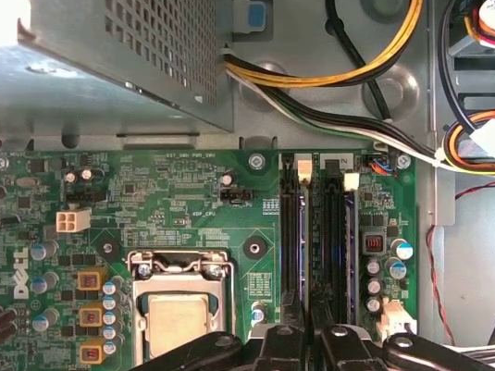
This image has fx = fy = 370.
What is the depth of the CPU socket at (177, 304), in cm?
18.3
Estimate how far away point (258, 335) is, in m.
0.11
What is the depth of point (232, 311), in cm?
18.1
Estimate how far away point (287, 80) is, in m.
0.16
